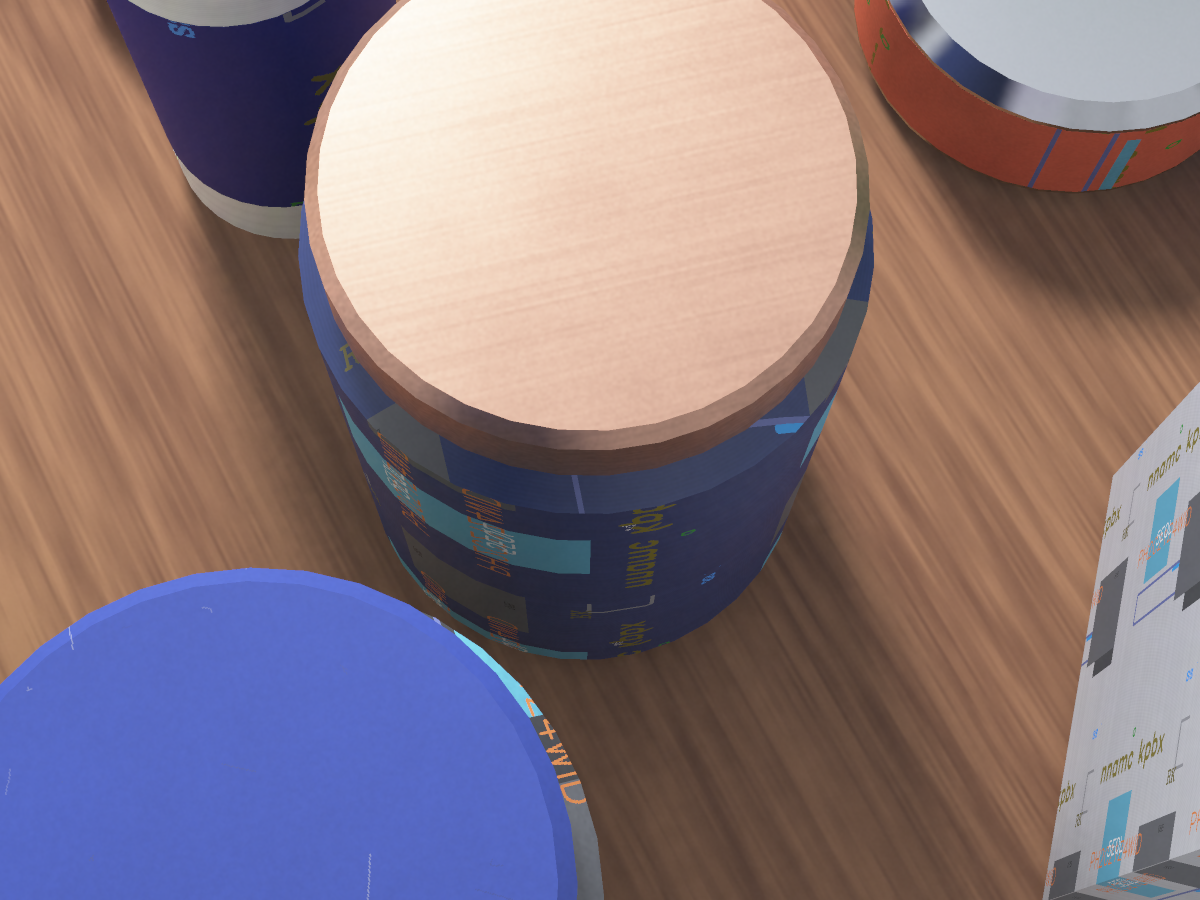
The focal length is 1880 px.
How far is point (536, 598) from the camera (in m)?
0.307
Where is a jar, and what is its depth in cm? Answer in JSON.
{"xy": [585, 300], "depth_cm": 24.5}
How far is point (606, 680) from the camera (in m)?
0.355
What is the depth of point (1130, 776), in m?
0.301
